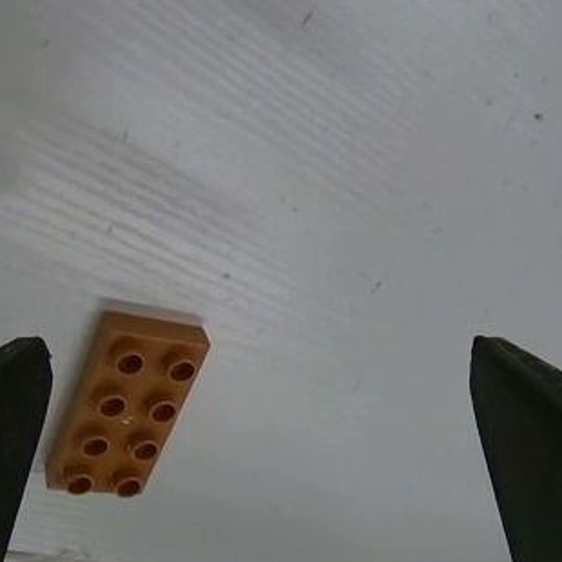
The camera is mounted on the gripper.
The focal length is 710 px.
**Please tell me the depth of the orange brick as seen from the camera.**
About 206 mm.

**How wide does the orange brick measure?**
About 32 mm.

